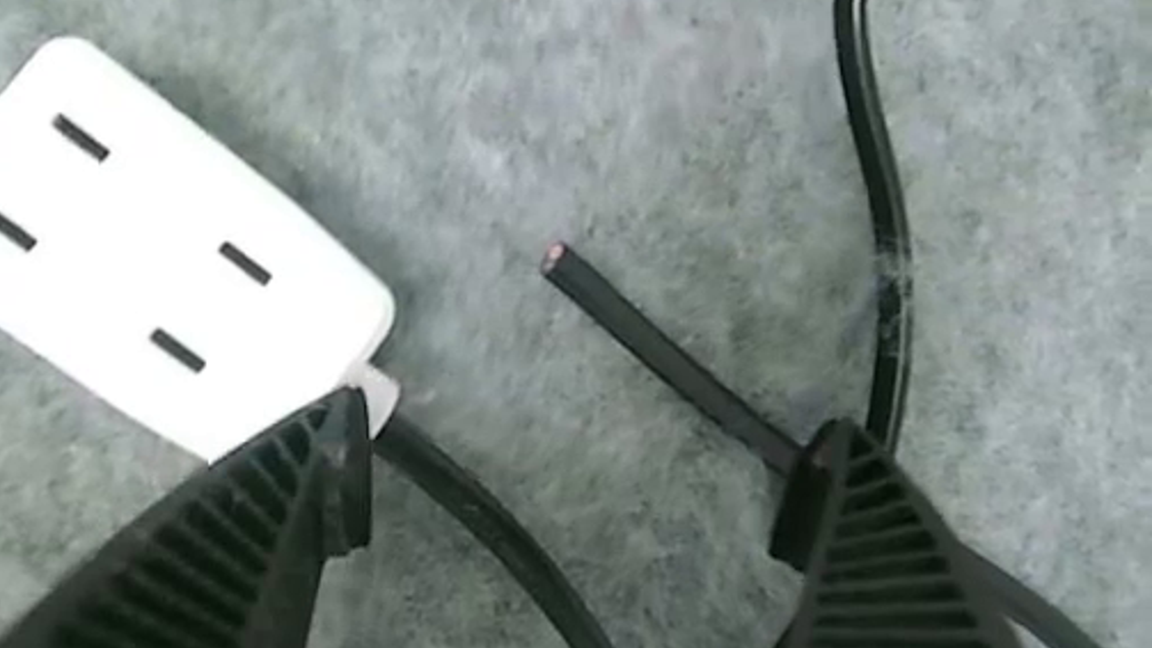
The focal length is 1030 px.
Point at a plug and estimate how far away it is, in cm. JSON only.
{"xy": [85, 218], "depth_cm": 11.0}
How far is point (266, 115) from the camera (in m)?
0.134
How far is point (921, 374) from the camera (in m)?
0.157
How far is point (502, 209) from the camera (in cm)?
14.1
